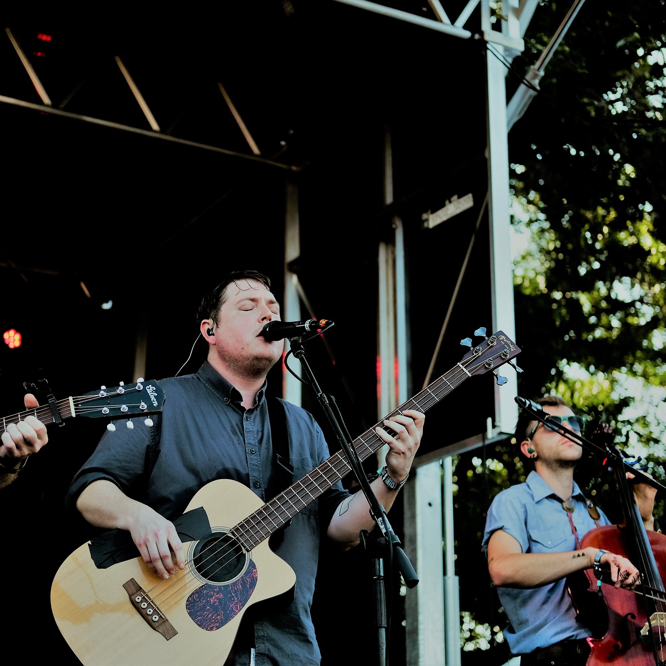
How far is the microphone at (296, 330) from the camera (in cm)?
393.2
